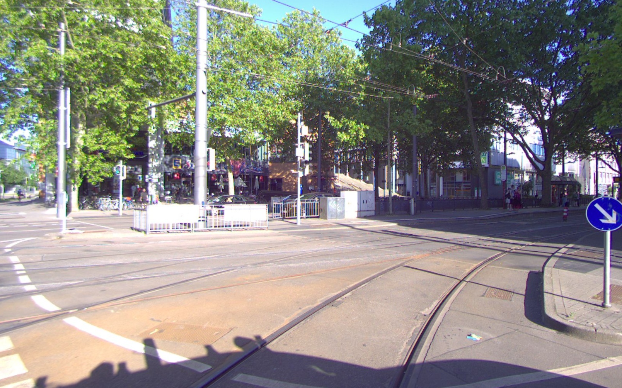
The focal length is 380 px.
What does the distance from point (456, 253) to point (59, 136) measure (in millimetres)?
24444

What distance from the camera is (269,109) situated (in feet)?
110

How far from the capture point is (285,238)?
37.9 ft

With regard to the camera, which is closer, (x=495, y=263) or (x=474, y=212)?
(x=495, y=263)

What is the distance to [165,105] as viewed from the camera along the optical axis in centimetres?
3032

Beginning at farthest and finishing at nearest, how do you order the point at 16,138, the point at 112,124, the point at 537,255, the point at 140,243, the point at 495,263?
the point at 112,124
the point at 16,138
the point at 140,243
the point at 537,255
the point at 495,263

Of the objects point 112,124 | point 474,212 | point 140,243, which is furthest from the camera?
point 112,124

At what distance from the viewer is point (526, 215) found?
71.7 feet

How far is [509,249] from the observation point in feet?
30.7

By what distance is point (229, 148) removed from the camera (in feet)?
114

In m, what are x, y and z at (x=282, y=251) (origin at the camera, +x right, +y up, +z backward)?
(-0.69, -1.34, -9.30)

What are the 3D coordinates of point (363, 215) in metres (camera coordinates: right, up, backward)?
(2.69, -1.05, -19.53)

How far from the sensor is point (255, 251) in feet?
29.8

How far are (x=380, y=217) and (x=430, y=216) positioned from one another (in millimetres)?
3238

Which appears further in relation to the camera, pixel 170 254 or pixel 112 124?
pixel 112 124

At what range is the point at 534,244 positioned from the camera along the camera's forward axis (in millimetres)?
10235

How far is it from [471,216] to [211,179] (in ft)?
163

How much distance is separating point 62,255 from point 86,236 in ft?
11.9

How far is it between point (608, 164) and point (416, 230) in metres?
52.6

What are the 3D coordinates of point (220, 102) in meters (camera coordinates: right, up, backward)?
(-6.91, 6.69, -29.10)

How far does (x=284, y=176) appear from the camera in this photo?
68195mm

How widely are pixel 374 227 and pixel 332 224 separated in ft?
5.94

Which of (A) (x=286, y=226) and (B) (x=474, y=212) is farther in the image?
(B) (x=474, y=212)
